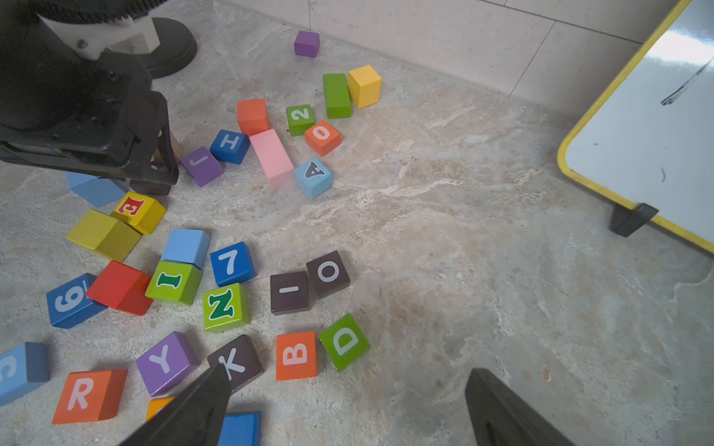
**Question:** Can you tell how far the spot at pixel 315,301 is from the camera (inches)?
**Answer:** 8.7 in

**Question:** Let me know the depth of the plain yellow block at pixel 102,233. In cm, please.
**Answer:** 21.1 cm

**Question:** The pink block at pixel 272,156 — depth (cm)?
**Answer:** 27.1 cm

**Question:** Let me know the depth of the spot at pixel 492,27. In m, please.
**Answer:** 0.323 m

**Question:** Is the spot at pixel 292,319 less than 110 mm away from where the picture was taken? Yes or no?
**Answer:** No

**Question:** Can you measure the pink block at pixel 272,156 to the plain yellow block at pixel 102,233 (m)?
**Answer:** 0.160 m

